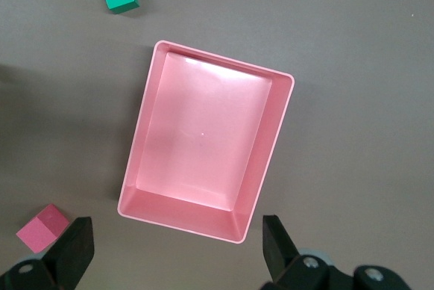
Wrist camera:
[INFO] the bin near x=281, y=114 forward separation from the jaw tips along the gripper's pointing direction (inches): 13.2
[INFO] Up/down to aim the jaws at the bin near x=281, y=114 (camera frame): up
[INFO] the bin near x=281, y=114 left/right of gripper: right
